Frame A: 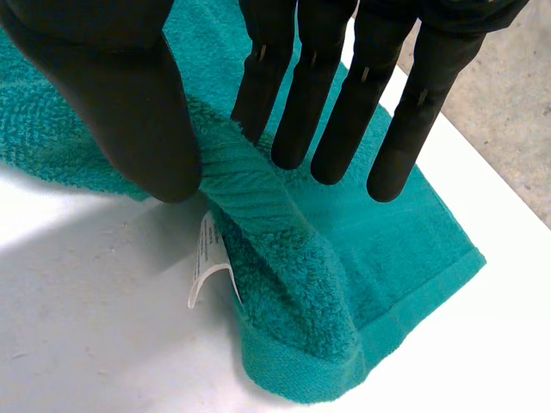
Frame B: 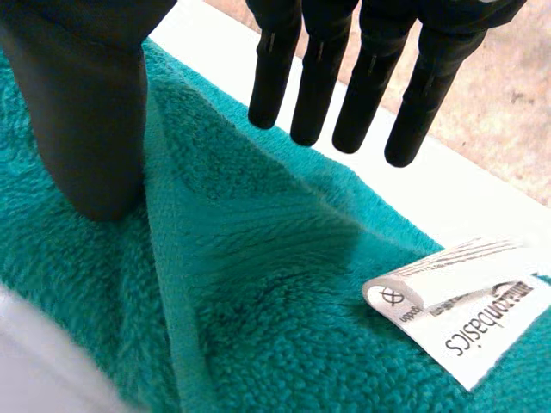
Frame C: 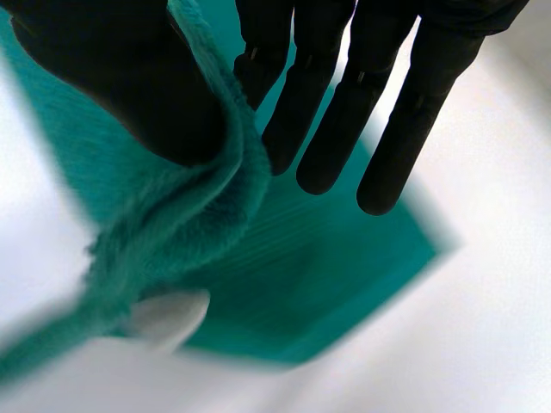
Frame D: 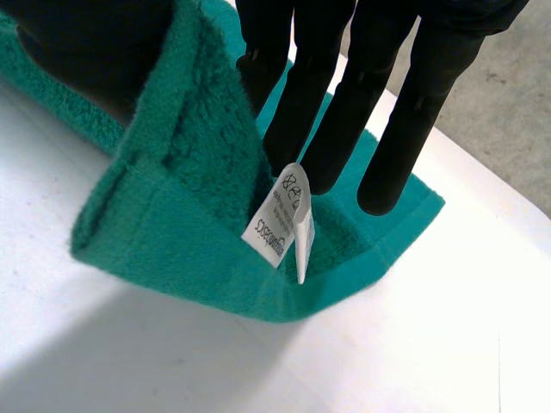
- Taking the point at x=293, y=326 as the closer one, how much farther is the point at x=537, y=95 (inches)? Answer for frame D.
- 11.9 inches
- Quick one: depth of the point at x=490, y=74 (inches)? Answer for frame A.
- 19.9 inches
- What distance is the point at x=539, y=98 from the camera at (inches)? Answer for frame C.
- 19.7 inches
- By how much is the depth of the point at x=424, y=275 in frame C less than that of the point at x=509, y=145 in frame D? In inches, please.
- 9.9 inches
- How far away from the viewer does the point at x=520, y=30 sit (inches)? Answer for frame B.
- 17.2 inches
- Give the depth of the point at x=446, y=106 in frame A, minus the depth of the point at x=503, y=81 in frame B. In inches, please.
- 3.6 inches
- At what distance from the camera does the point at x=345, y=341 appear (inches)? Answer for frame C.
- 9.6 inches
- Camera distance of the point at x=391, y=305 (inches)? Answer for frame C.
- 10.4 inches
